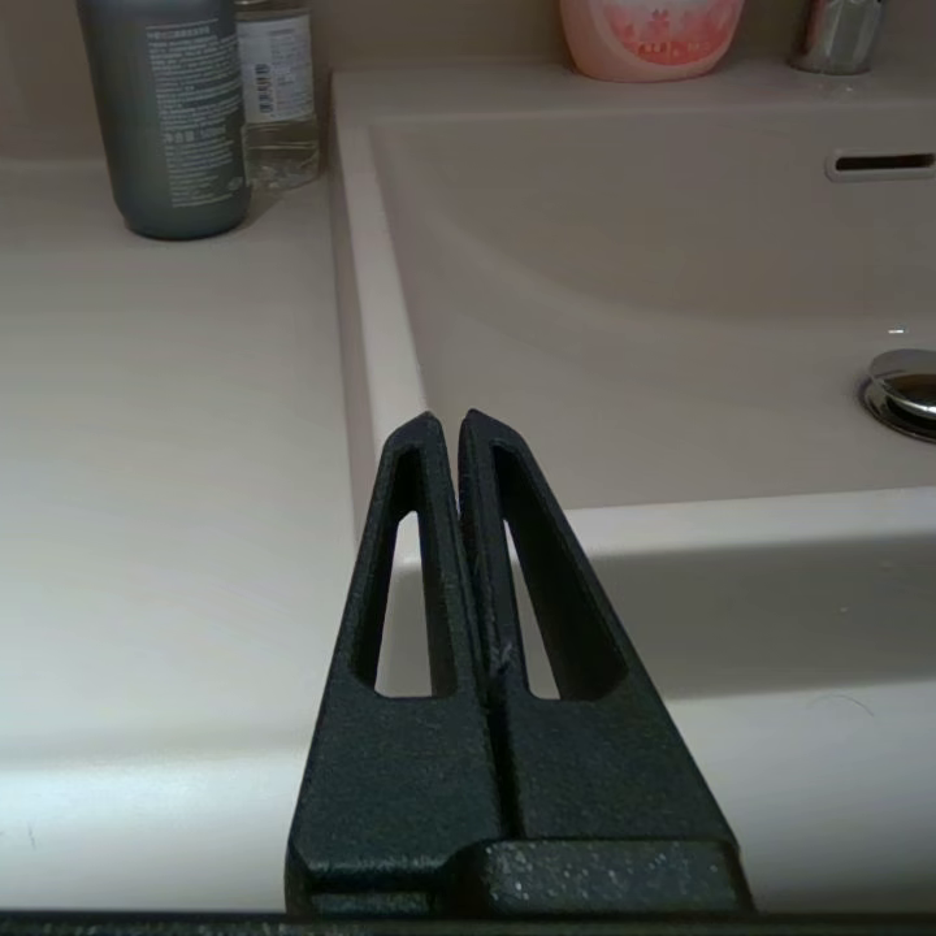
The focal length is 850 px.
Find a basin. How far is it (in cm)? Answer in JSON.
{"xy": [642, 258], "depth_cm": 48.4}
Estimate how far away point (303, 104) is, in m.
0.502
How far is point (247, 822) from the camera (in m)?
0.198
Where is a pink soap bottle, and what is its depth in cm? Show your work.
Position in the image: (642, 40)
Opposite edges: (568, 40), (731, 40)
Span in the image = 731 - 568 = 163 px
True span: about 9.6 cm
Distance from the camera = focal length * true span / span in the image = 850 * 9.6 / 163 = 50.1 cm
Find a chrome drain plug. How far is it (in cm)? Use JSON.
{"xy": [931, 394], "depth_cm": 42.8}
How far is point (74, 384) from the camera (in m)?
0.354
